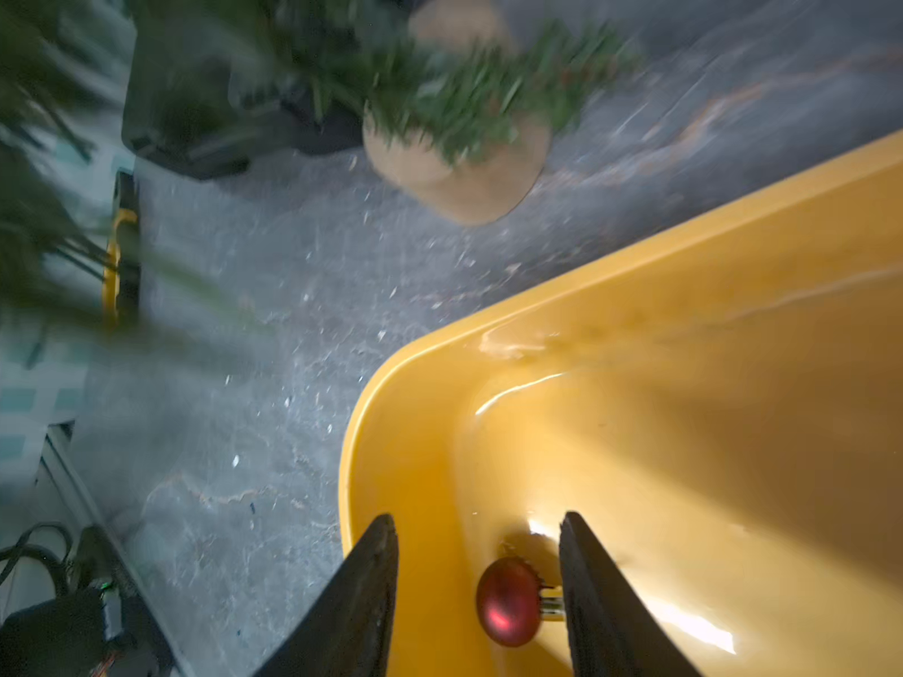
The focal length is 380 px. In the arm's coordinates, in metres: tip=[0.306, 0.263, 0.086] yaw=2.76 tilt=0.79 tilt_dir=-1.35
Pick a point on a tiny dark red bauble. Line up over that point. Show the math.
Tiny dark red bauble: at (507, 596)
Where the gripper would land: (573, 483)
Error right in the picture ≈ -0.025 m
Error up in the picture ≈ -0.041 m
Picture right, in the arm's axes = (cos(yaw), sin(yaw)) = (cos(2.76), sin(2.76)) = (-0.928, 0.372)
Picture up, in the arm's axes = (-sin(yaw), cos(yaw)) = (-0.372, -0.928)
Move = error right · picture right + error up · picture up = -0.025 · (-0.928, 0.372) + (-0.041) · (-0.372, -0.928) = (0.038, 0.029) m
Target = tip + move = (0.306, 0.263) + (0.038, 0.029) = (0.344, 0.292) m
Length of the move = √(0.038² + 0.029²) = 0.048 m
Already lined up (within 0.02 m)? 0.048 ≥ 0.02, so no
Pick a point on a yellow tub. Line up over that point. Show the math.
Yellow tub: at (758, 391)
Where the gripper would land: (573, 483)
Error right in the picture ≈ 0.067 m
Error up in the picture ≈ 0.037 m
Picture right, in the arm's axes = (cos(yaw), sin(yaw)) = (cos(2.76), sin(2.76)) = (-0.928, 0.372)
Picture up, in the arm's axes = (-sin(yaw), cos(yaw)) = (-0.372, -0.928)
Move = error right · picture right + error up · picture up = 0.067 · (-0.928, 0.372) + 0.037 · (-0.372, -0.928) = (-0.076, -0.009) m
Target = tip + move = (0.306, 0.263) + (-0.076, -0.009) = (0.230, 0.254) m
Length of the move = √((-0.076)² + (-0.009)²) = 0.077 m
Already lined up (within 0.02 m)? 0.077 ≥ 0.02, so no
